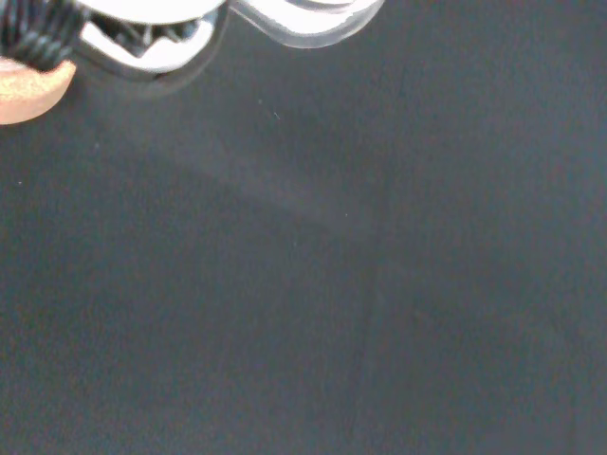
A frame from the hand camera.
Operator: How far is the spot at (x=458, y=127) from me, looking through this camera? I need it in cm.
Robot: In this image, the depth of the spot at (x=458, y=127) is roughly 47.3 centimetres.
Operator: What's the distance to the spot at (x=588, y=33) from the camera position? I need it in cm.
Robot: From the lens, the spot at (x=588, y=33) is about 61.8 centimetres away.
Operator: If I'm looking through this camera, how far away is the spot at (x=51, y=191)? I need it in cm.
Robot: The spot at (x=51, y=191) has a depth from the camera of 29.2 centimetres.
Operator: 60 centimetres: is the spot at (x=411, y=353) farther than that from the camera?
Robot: no
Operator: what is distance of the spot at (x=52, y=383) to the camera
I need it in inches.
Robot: The range from the camera to the spot at (x=52, y=383) is 10.8 inches.
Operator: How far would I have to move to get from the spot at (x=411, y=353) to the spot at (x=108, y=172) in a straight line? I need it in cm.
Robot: The Euclidean distance from the spot at (x=411, y=353) to the spot at (x=108, y=172) measures 22.8 centimetres.
